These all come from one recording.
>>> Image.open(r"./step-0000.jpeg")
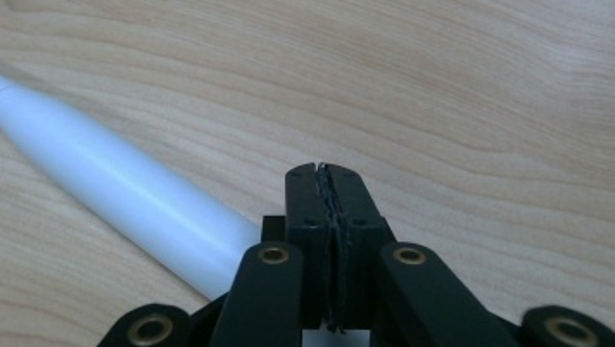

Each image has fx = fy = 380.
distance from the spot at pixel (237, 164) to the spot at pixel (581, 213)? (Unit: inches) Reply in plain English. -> The estimated distance from the spot at pixel (581, 213) to the spot at pixel (237, 164) is 4.8 inches.
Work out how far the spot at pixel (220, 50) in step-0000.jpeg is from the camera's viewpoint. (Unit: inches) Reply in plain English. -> Along the camera's viewing axis, the spot at pixel (220, 50) in step-0000.jpeg is 6.2 inches out.
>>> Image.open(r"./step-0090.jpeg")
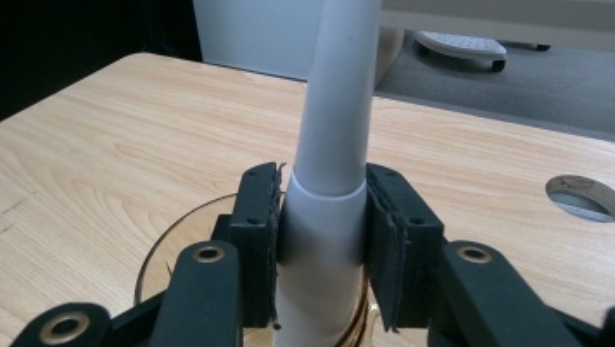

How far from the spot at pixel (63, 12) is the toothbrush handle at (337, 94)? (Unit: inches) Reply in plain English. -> The actual distance between the toothbrush handle at (337, 94) and the spot at pixel (63, 12) is close to 51.8 inches.
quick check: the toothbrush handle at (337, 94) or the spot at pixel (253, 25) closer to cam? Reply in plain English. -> The nearer to the camera, of the toothbrush handle at (337, 94) and the spot at pixel (253, 25), is the toothbrush handle at (337, 94).
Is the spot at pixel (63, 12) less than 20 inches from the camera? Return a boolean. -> false
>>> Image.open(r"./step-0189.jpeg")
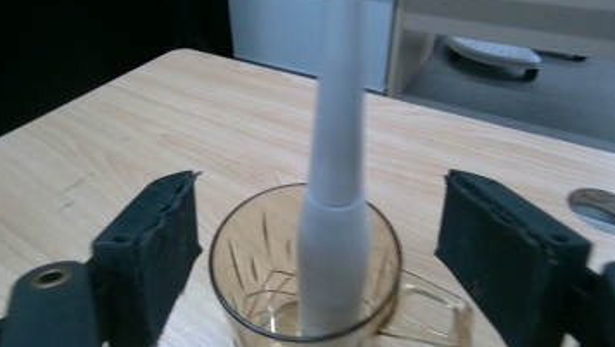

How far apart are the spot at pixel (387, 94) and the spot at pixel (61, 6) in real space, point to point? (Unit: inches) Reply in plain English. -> The real-world distance between the spot at pixel (387, 94) and the spot at pixel (61, 6) is approximately 42.8 inches.
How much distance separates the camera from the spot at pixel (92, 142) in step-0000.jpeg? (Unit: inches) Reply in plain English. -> The spot at pixel (92, 142) in step-0000.jpeg lies at roughly 5.0 inches from the camera.
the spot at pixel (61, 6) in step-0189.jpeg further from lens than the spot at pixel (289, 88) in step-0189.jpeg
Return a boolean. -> true
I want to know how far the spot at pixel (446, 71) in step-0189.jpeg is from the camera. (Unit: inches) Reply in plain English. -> The estimated depth of the spot at pixel (446, 71) in step-0189.jpeg from the camera is 64.1 inches.
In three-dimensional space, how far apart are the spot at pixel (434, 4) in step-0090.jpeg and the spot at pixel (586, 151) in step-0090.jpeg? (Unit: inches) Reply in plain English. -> Going straight from the spot at pixel (434, 4) in step-0090.jpeg to the spot at pixel (586, 151) in step-0090.jpeg covers 37.8 inches.
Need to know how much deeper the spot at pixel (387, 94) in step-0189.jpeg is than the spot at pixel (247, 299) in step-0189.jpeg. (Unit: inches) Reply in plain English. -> The depth of the spot at pixel (387, 94) in step-0189.jpeg exceeds that of the spot at pixel (247, 299) in step-0189.jpeg by 48.2 inches.
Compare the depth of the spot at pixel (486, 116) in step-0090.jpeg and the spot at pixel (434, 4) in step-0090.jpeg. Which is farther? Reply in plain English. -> Of the spot at pixel (486, 116) in step-0090.jpeg and the spot at pixel (434, 4) in step-0090.jpeg, the camera is farther from the spot at pixel (486, 116) in step-0090.jpeg.
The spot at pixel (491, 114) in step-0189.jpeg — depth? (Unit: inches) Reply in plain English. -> The distance from the camera to the spot at pixel (491, 114) in step-0189.jpeg is 54.0 inches.
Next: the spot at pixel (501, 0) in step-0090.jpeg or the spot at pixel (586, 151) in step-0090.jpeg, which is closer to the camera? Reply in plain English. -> Checking the spot at pixel (501, 0) in step-0090.jpeg against the spot at pixel (586, 151) in step-0090.jpeg, the one with less depth is the spot at pixel (586, 151) in step-0090.jpeg.
